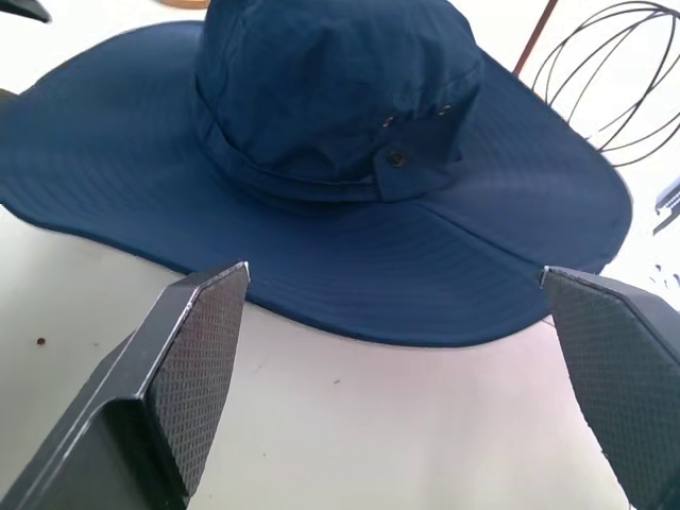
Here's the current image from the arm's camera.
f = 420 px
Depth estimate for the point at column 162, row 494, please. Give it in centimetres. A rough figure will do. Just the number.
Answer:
6
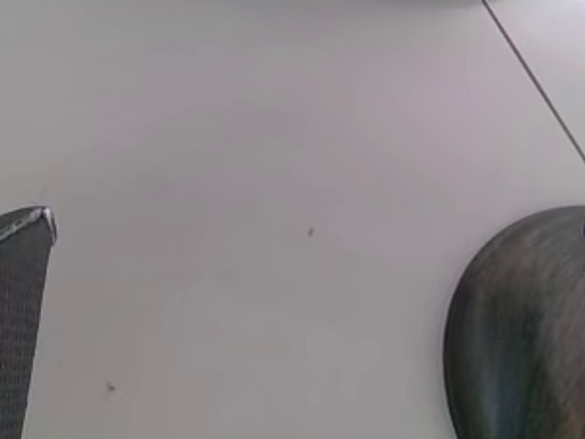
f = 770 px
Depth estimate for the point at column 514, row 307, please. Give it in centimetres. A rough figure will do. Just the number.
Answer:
27
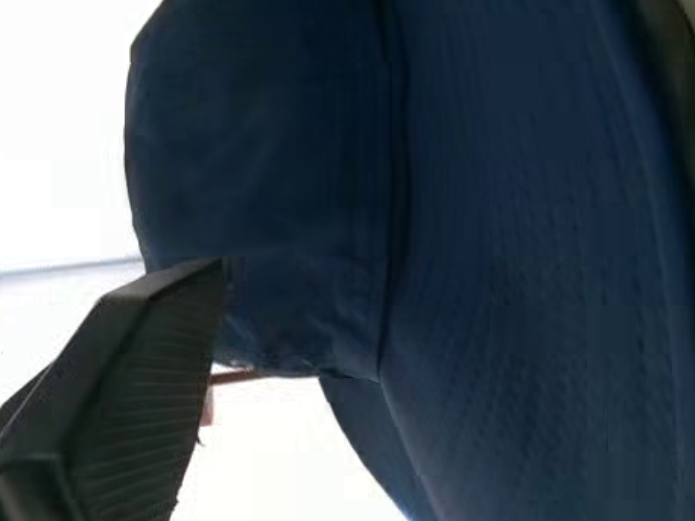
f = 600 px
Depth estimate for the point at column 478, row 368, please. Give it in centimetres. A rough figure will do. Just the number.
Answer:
11
